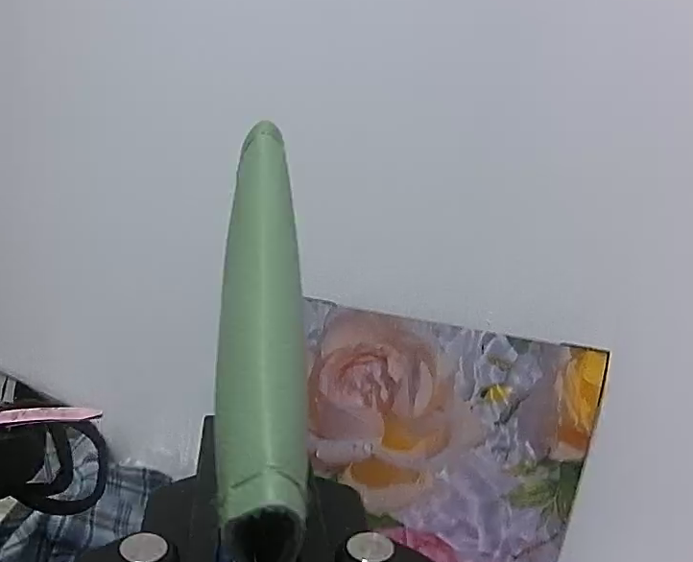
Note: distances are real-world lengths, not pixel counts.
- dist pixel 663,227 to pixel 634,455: 18.9 cm
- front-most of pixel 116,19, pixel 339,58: Pixel 339,58
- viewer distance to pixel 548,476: 43.7 cm
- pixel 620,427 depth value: 45.5 cm
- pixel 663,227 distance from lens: 43.6 cm
